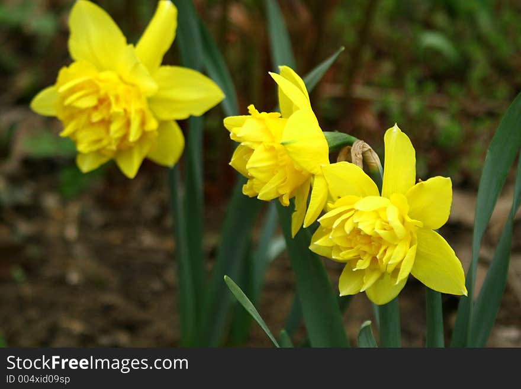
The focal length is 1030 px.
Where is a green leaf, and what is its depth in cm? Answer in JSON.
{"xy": [195, 205], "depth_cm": 58.6}
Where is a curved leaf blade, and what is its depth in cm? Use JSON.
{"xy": [249, 307], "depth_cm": 42.5}
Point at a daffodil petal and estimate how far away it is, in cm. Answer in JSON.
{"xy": [183, 93], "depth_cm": 52.3}
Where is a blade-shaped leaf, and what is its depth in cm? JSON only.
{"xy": [182, 263], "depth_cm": 58.9}
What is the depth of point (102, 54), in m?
0.52
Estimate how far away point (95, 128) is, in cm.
50.6
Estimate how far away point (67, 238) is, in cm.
79.2
